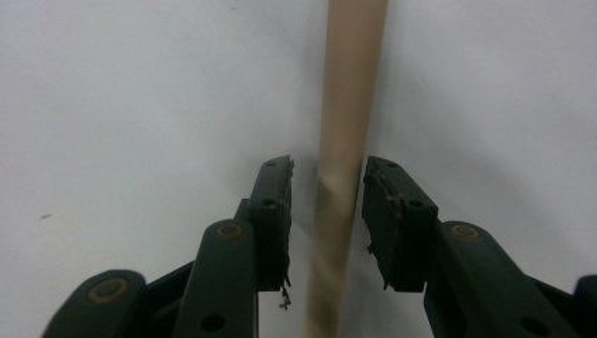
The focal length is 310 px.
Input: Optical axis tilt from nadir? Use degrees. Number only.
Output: 5
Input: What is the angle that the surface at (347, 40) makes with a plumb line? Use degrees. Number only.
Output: 75
